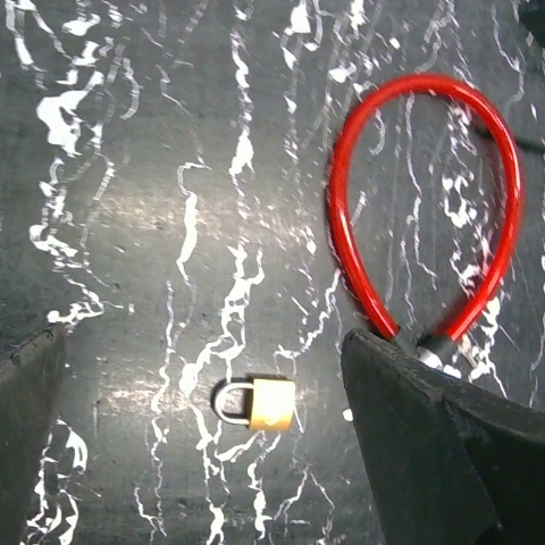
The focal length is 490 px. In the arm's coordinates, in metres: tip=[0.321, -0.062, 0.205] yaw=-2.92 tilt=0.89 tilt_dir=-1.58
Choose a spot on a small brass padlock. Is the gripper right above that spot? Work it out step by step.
Small brass padlock: at (269, 400)
Going straight down, the gripper lands at: (129, 298)
Error right in the picture ≈ 0.097 m
Error up in the picture ≈ -0.073 m
Picture right, in the arm's axes = (cos(yaw), sin(yaw)) = (cos(-2.92), sin(-2.92)) = (-0.976, -0.220)
Picture up, in the arm's axes = (-sin(yaw), cos(yaw)) = (0.220, -0.976)
Move = error right · picture right + error up · picture up = 0.097 · (-0.976, -0.220) + (-0.073) · (0.220, -0.976) = (-0.111, 0.050) m
Goal = tip + move = (0.321, -0.062) + (-0.111, 0.050) = (0.210, -0.012) m
Distance to move = √((-0.111)² + 0.050²) = 0.122 m
Lined up (within 0.02 m)? 0.122 ≥ 0.02, so no
